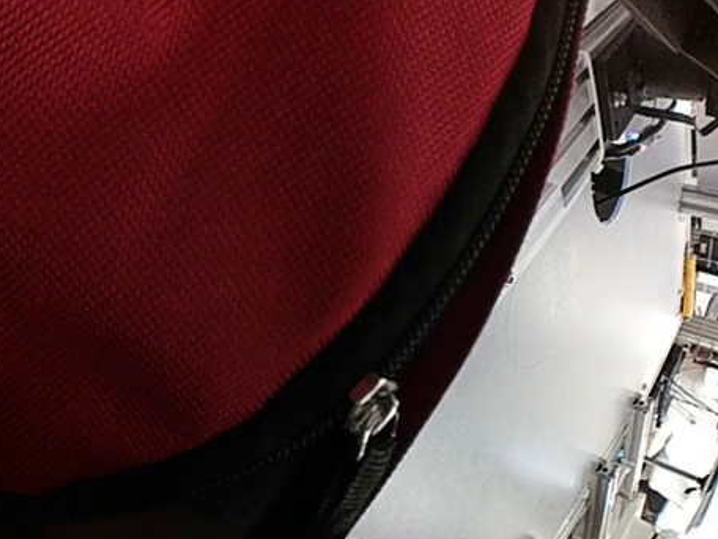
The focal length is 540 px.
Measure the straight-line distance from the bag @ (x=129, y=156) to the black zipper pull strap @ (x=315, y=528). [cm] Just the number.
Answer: 6.7
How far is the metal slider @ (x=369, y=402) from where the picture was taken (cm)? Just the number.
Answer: 8.4
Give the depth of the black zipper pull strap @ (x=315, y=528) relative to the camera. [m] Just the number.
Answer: 0.085
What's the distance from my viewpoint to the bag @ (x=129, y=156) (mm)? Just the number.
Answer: 63
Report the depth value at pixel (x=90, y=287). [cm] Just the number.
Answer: 6.7
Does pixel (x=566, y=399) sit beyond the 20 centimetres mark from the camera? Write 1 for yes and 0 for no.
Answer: 1
